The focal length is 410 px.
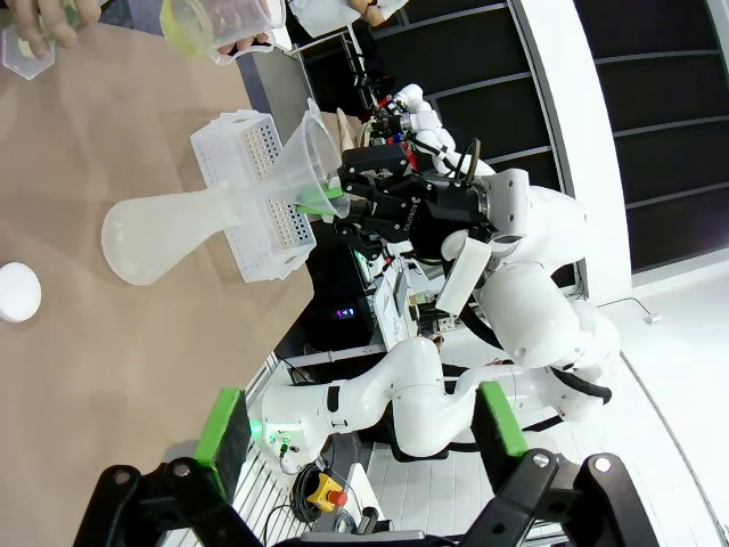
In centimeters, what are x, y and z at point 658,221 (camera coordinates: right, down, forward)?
(363.3, -72.8, 412.8)

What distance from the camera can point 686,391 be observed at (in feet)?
8.503

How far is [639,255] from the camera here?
14.188ft

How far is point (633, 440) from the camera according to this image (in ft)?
8.022

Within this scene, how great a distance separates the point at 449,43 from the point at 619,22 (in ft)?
6.900

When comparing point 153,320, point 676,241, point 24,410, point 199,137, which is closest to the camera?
point 24,410

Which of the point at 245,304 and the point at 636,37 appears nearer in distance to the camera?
the point at 245,304

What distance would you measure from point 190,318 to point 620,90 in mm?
5005

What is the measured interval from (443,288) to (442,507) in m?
2.810

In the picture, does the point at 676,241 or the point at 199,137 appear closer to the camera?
the point at 199,137

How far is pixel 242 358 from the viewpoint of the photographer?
0.622 metres

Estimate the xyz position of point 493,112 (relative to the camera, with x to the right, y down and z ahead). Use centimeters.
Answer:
(147.2, -190.7, 424.8)

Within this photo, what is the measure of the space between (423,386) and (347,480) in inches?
21.07

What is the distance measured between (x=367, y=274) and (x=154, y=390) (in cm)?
157.3

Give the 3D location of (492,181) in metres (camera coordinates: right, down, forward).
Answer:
(0.125, -0.096, 0.379)

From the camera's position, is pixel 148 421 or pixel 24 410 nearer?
pixel 24 410

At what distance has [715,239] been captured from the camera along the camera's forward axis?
400.6 cm

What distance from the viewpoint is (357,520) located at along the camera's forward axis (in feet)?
3.476

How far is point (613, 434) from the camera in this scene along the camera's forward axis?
2.594m

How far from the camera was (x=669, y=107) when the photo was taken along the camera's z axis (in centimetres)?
361.9

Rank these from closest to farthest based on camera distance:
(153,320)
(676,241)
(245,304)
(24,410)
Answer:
(24,410) → (153,320) → (245,304) → (676,241)

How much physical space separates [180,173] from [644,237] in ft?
17.185

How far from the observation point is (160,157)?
527mm
